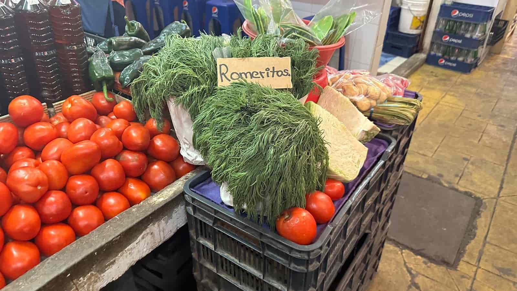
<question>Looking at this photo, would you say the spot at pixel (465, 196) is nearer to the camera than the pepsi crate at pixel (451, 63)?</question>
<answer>yes</answer>
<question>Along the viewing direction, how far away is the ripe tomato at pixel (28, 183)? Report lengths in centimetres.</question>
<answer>89.0 centimetres</answer>
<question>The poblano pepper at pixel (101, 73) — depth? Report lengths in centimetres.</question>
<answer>122.5 centimetres</answer>
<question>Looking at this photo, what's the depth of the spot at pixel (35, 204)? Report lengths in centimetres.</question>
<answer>91.9 centimetres</answer>
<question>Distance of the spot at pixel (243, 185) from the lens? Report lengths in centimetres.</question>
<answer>80.8 centimetres</answer>
